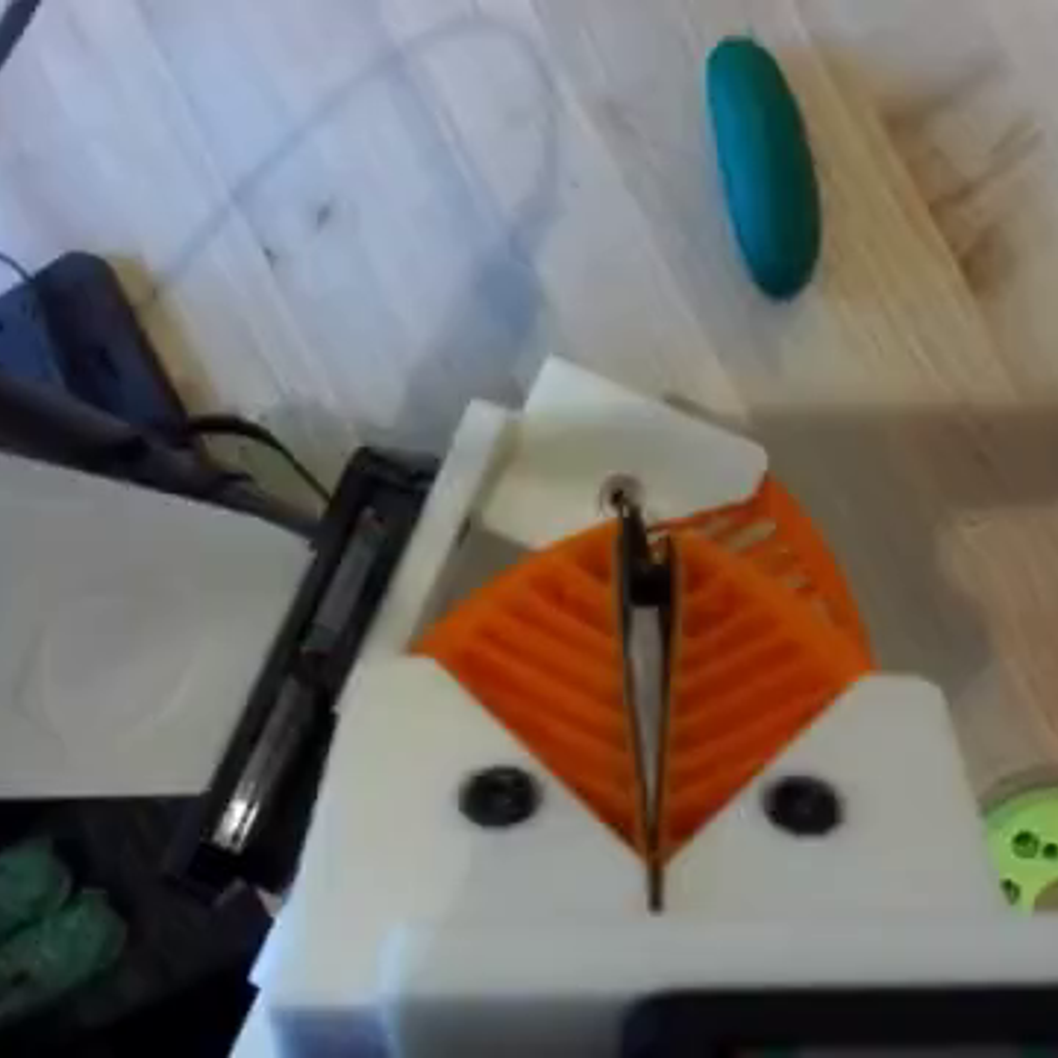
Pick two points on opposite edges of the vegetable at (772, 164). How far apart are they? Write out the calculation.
Physical size ≈ 3.3 cm
Opposite edges: (718, 177), (813, 156)
Size in pixels = √((813 − 718)² + (177 − 156)²) = 97 px
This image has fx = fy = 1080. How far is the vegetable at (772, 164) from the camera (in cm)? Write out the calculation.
Distance from the camera = focal length × physical size / size in pixels = 1080 × 3.3 / 97 = 36.7 cm
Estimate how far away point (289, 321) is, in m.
0.420
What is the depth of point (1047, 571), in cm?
38.8
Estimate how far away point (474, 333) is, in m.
0.410
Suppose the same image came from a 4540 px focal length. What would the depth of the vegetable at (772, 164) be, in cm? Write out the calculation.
Distance from the camera = focal length × physical size / size in pixels = 4540 × 3.3 / 97 = 154.5 cm
